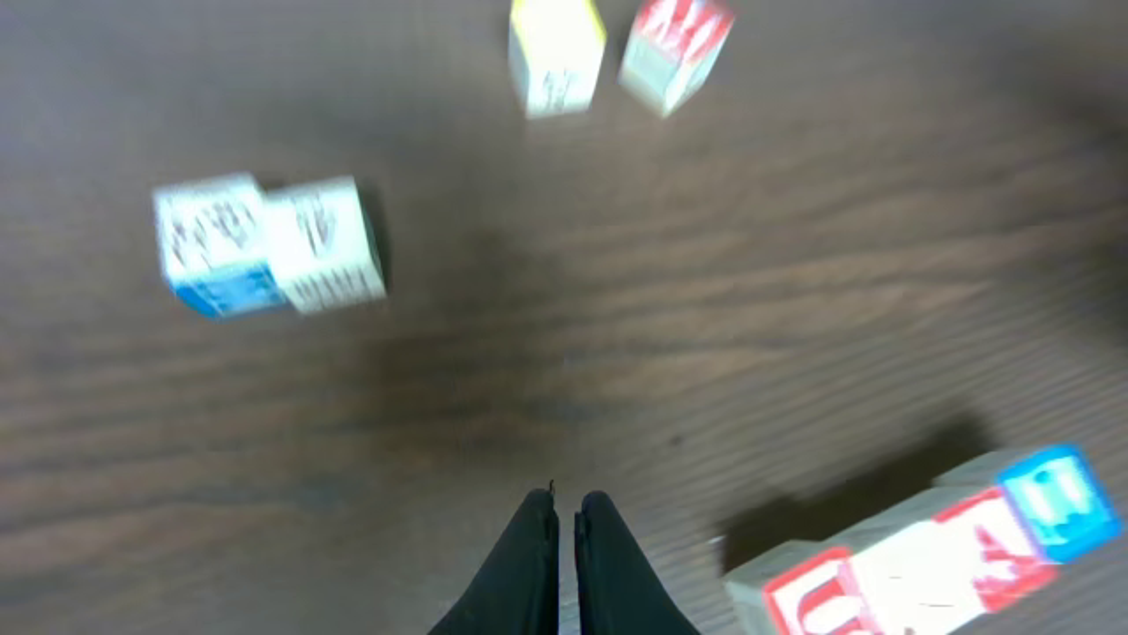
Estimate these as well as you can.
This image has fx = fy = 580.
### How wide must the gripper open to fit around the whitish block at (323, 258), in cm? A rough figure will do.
Approximately 3 cm.

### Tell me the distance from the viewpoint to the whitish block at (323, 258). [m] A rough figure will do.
About 0.18 m.

